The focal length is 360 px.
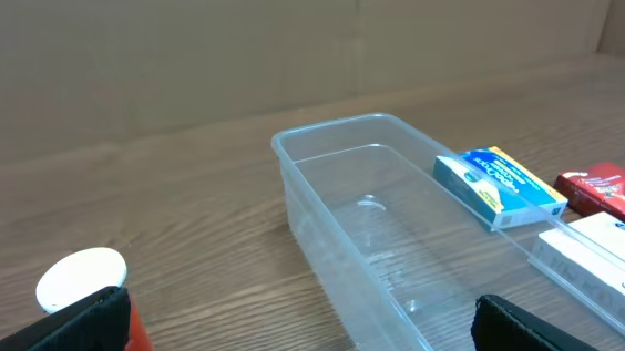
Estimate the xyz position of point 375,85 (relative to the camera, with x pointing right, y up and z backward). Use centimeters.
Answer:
(11.9, 17.2, -69.6)

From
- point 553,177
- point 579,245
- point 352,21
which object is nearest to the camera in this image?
point 579,245

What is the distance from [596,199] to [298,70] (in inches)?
17.72

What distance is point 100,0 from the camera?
46.3 centimetres

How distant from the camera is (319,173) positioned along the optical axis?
370 millimetres

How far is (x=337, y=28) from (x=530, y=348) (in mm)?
608

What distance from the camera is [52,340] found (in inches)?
2.57

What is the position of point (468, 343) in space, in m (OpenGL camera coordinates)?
(0.113, -0.123, -0.262)

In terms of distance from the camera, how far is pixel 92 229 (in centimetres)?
37.7

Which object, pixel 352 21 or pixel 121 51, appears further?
pixel 352 21

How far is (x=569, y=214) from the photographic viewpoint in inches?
15.21

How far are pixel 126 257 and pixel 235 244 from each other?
0.345ft

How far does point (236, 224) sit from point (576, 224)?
0.318 meters

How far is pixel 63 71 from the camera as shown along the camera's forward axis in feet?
1.587

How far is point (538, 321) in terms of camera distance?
3.01 inches

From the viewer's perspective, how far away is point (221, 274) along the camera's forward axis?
32.3cm

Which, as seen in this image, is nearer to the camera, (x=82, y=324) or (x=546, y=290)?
(x=82, y=324)

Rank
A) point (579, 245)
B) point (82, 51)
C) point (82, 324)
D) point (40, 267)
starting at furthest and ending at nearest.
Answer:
point (82, 51) → point (40, 267) → point (579, 245) → point (82, 324)

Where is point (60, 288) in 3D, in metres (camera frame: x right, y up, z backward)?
(-0.103, -0.046, -0.142)

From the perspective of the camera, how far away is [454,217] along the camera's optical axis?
33.1 centimetres

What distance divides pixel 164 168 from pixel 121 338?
42.1 cm

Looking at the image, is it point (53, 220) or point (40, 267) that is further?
point (53, 220)

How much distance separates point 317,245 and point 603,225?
248 mm
